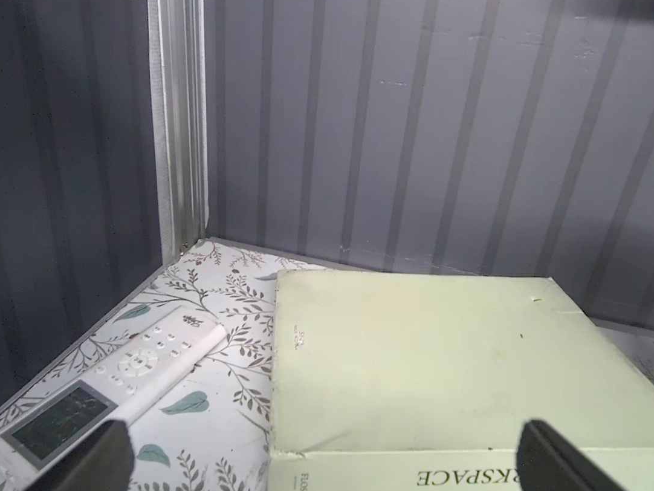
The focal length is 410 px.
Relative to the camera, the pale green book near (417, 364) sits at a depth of 28.7cm.
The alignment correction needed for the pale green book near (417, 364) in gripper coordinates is 6.7cm right and 13.4cm down.
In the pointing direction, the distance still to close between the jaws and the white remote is 13.6cm.
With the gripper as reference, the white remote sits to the left.
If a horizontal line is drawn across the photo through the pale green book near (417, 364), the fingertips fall below it.
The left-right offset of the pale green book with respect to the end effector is 6.7cm right.
